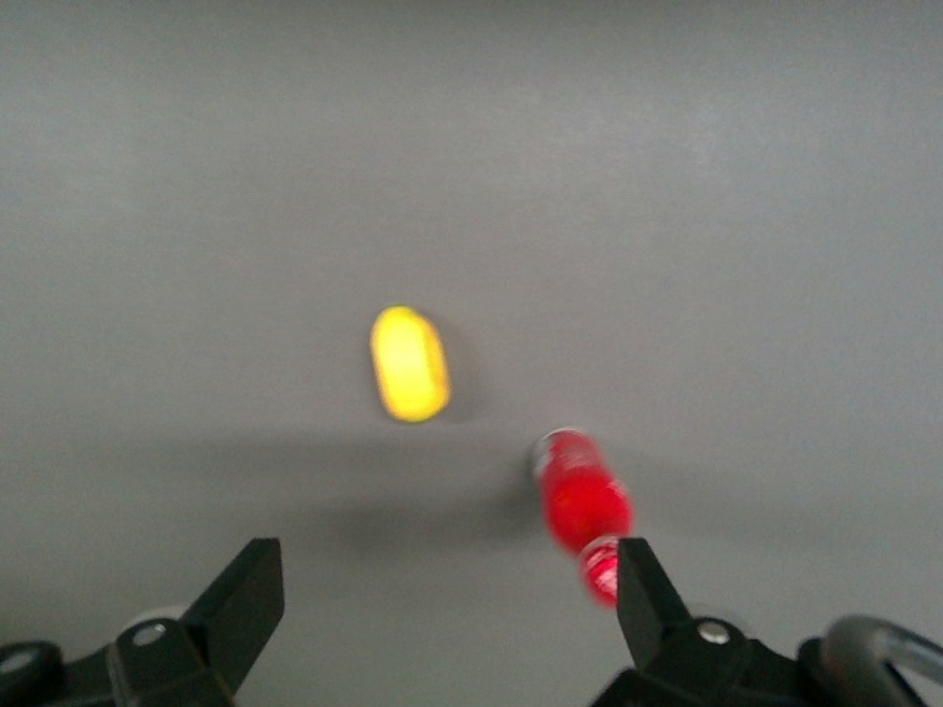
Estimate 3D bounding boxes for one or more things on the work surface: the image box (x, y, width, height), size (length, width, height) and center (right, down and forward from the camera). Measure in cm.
1. yellow capsule-shaped object: [371, 306, 80, 117], [7.8, 4.6, 5.6], [-4.3, 0.5, 41.0] cm

